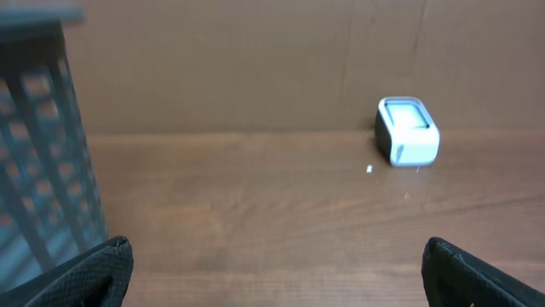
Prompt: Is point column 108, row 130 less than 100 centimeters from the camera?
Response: Yes

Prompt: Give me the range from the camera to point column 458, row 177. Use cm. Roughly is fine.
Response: ~49 centimeters

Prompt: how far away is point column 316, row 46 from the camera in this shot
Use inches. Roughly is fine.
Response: ~23 inches

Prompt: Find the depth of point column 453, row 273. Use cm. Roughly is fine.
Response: ~7 centimeters

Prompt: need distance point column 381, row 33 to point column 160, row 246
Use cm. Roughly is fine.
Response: ~56 centimeters

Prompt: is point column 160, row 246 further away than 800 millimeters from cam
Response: No

